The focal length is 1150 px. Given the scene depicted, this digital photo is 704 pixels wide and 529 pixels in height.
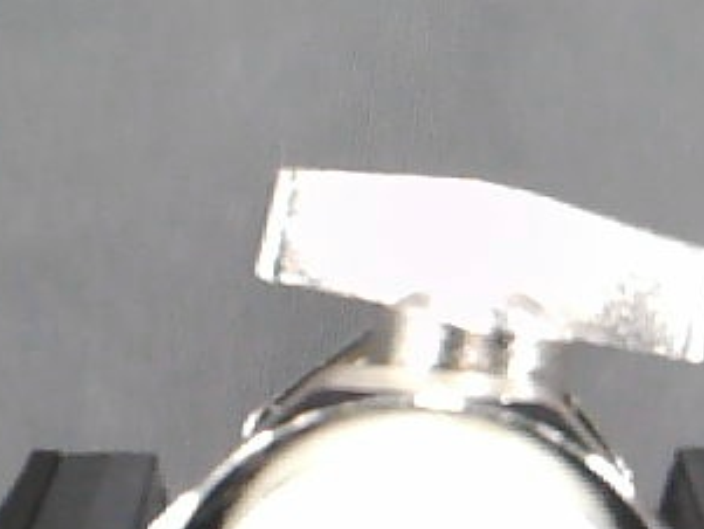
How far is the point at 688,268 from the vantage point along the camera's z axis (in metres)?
0.164

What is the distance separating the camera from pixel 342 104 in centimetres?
51.5

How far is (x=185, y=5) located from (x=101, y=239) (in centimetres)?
12.8

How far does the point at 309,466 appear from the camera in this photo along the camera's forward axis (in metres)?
0.095

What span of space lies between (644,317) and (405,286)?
0.144 ft

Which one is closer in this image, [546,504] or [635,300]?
[546,504]

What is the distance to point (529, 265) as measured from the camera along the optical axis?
0.147 metres

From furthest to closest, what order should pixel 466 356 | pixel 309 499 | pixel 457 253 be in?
1. pixel 457 253
2. pixel 466 356
3. pixel 309 499

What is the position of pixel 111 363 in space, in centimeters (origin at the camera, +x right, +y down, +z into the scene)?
(-9.2, 3.8, 45.2)

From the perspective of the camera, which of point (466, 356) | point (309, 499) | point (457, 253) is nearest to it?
point (309, 499)

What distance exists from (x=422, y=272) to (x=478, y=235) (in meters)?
0.013

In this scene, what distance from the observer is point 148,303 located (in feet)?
1.524

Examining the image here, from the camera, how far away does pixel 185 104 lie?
51.0 cm

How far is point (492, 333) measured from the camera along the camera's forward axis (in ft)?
0.410

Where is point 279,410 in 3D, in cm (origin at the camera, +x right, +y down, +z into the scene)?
(-0.7, 1.4, 11.4)

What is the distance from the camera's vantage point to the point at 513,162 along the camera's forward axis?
507 mm

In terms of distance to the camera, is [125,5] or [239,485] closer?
[239,485]

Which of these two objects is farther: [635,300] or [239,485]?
[635,300]

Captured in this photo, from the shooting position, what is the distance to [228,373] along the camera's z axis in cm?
45.2

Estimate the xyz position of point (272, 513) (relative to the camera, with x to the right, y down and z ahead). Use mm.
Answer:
(-6, 19, 90)

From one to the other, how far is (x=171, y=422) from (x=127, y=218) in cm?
9.1

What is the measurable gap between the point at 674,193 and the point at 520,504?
0.436m

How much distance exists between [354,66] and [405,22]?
0.121ft
